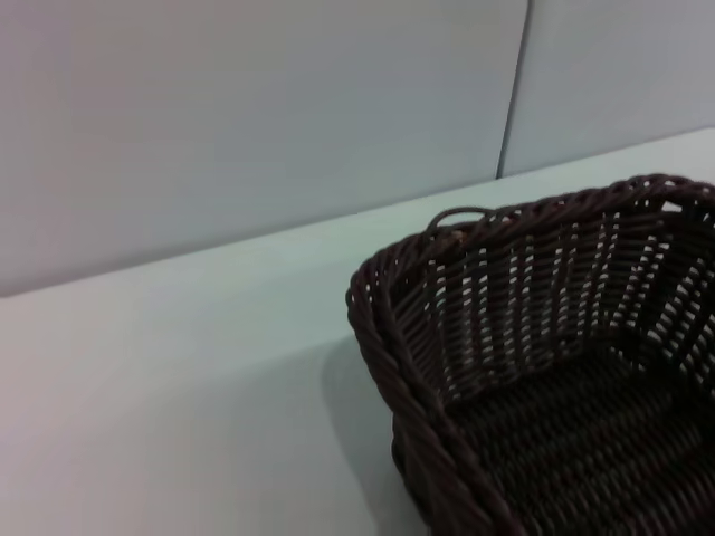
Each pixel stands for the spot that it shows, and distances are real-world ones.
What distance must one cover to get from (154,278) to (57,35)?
0.515 feet

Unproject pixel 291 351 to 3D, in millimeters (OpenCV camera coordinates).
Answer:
(-34, 46, 386)

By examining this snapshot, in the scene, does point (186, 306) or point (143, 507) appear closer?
point (143, 507)

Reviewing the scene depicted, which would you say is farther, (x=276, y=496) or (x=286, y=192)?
(x=286, y=192)

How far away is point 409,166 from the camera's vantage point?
1.540ft

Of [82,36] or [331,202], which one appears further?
[331,202]

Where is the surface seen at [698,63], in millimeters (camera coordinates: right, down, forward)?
(258, -154, 508)

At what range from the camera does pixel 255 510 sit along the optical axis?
1.029 feet

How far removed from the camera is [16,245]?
15.93 inches

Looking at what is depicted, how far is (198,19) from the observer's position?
0.35 m

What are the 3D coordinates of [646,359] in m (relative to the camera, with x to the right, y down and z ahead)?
(0.160, 0.048, 0.371)

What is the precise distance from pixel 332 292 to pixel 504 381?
0.394 ft

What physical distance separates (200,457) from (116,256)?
160 mm

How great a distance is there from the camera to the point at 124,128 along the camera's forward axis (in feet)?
1.25

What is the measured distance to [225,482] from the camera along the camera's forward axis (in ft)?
1.06

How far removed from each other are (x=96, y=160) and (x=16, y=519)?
192 millimetres

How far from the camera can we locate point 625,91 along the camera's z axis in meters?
0.50

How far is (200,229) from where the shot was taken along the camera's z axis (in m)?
0.44

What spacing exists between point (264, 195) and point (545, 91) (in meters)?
0.21

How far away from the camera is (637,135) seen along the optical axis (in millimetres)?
535

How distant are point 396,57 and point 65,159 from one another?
19.9 cm
